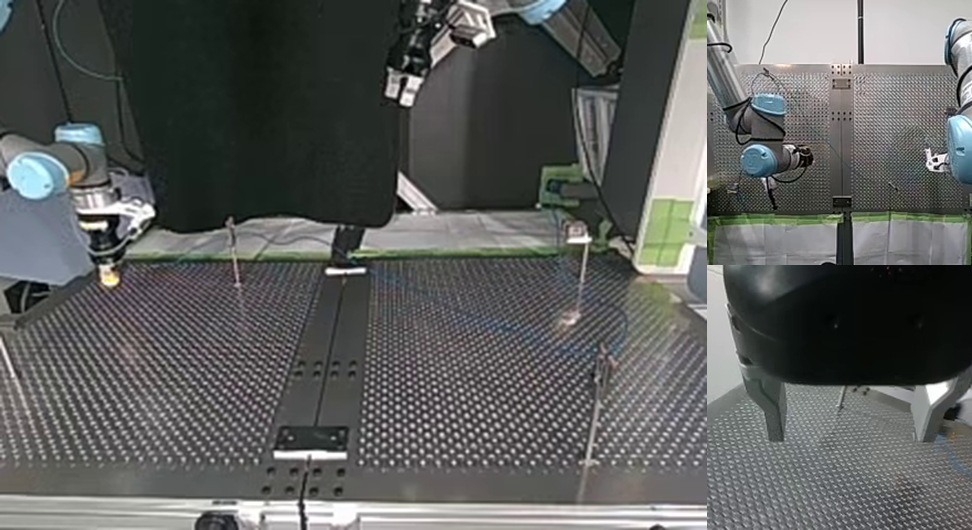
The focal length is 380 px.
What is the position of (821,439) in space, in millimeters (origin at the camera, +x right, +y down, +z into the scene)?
(-41, 94, 847)

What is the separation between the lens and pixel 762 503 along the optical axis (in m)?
0.65

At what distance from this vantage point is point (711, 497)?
63.7 centimetres

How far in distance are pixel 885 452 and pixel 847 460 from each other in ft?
0.34

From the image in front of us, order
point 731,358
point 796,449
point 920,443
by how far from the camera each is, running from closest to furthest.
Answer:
point 796,449
point 920,443
point 731,358

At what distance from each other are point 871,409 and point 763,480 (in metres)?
0.40

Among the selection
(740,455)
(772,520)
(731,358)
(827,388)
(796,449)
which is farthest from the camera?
(731,358)

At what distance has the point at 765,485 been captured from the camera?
2.263ft

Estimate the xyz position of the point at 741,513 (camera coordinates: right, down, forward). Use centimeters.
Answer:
(-16.5, 19.4, 62.6)

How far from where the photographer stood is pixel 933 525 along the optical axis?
0.70 m

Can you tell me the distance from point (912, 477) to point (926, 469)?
50 millimetres

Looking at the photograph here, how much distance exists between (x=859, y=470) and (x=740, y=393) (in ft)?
1.19

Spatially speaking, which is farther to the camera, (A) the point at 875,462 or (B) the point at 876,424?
(B) the point at 876,424

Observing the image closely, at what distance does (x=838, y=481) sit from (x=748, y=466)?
0.585 feet

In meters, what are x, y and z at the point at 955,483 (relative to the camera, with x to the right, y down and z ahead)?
(0.248, 0.185, 0.823)

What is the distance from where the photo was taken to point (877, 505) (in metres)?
0.71

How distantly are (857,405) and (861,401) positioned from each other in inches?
1.04

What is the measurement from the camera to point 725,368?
1.86 m

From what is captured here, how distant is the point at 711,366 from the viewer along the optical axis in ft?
6.23

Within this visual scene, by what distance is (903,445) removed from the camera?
2.952 feet

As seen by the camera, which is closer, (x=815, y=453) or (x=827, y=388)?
(x=815, y=453)

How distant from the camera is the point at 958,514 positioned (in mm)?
742

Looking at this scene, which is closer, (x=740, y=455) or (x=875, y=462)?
(x=740, y=455)
